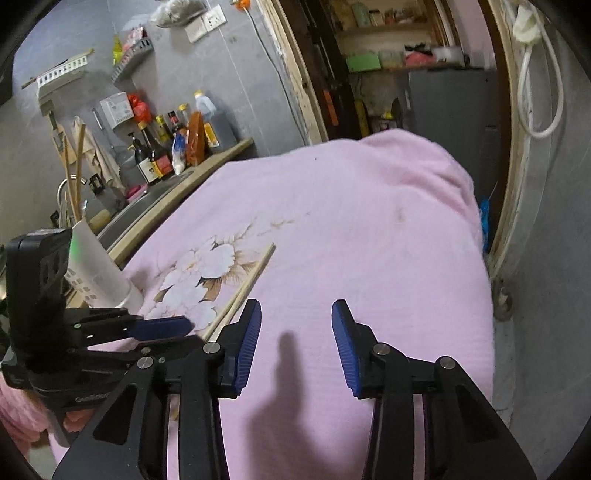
* **the spot at (413,126)/the pink flowered cloth at (369,229) farther from lens:** The spot at (413,126).
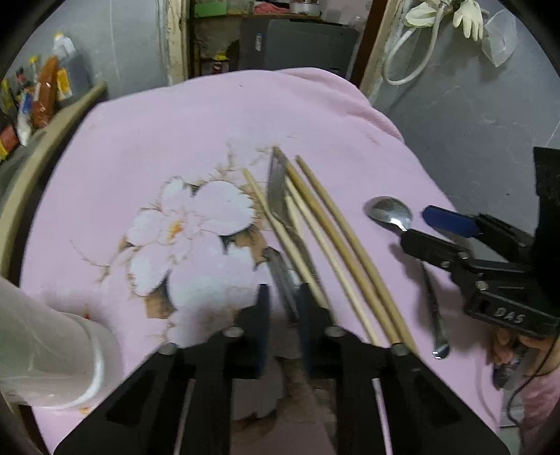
* **the metal spoon at (390,210)/the spot at (144,245) farther from lens:** The metal spoon at (390,210).
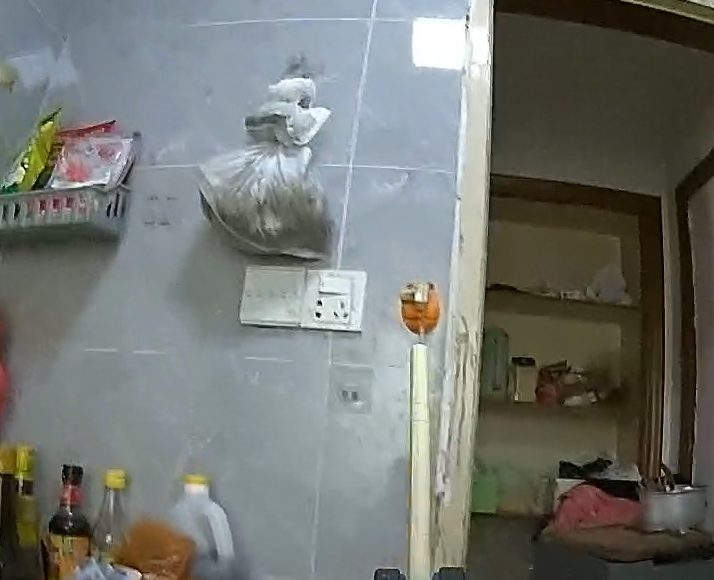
* **the spot at (342,482)/the spot at (571,210) farther from lens:** The spot at (571,210).
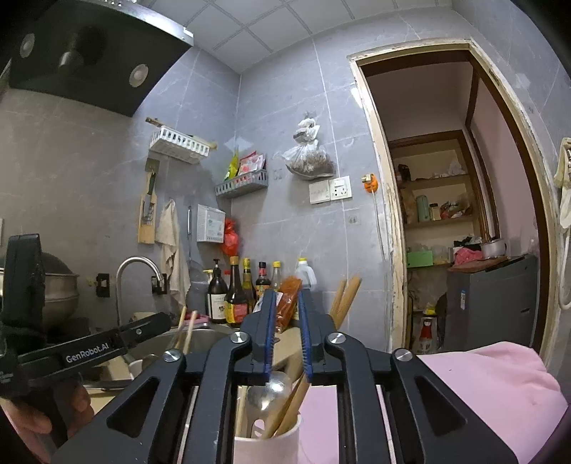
* **the steel ladle at (266,392)/the spot at (178,276) farther from lens:** The spot at (178,276).
